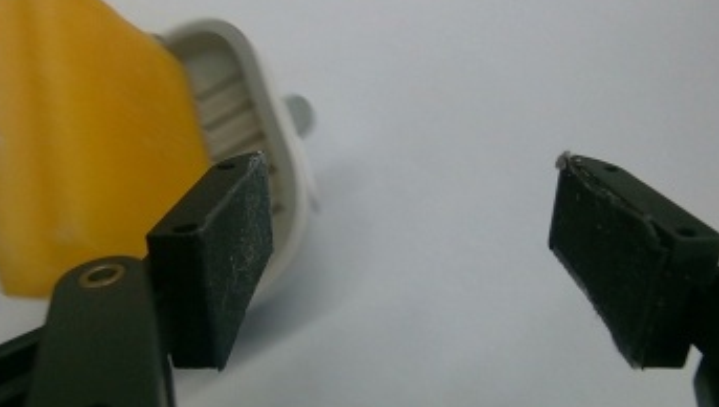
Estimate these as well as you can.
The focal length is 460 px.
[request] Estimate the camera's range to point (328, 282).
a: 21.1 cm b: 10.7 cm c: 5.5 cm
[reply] a
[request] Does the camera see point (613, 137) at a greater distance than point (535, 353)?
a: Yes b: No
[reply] a
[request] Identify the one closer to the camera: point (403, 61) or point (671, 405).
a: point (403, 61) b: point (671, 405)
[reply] b
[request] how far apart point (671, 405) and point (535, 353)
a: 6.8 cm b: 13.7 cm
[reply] a
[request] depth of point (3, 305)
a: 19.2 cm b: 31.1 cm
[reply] a
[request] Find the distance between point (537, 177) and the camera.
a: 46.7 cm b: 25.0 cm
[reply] b
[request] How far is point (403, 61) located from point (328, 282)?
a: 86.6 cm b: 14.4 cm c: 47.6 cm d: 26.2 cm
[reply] b
